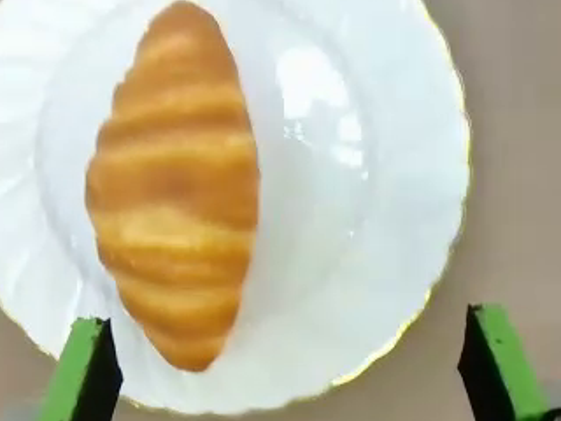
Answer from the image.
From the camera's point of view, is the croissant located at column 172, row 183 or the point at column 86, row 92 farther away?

The farther one is the point at column 86, row 92.

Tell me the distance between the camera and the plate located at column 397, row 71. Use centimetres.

Looks like 25.1cm.

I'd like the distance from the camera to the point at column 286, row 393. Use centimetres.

Depth: 26.8cm.

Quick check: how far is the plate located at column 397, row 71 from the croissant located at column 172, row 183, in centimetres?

I get 10.2cm.

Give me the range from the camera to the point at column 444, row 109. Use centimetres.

24.9cm from the camera.

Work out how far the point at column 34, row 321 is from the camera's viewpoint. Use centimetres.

26.7cm or so.

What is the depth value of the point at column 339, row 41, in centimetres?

Its depth is about 25.3cm.

